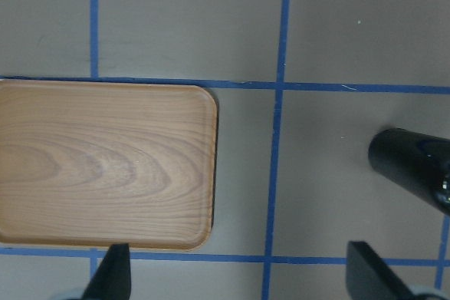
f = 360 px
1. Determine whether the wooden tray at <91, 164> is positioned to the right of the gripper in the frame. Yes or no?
no
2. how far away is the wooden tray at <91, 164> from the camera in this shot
482 millimetres
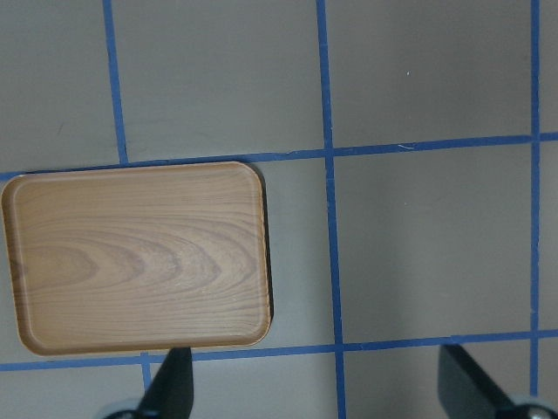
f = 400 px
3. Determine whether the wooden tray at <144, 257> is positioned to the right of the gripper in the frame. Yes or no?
no
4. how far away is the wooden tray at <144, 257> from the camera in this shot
493 millimetres
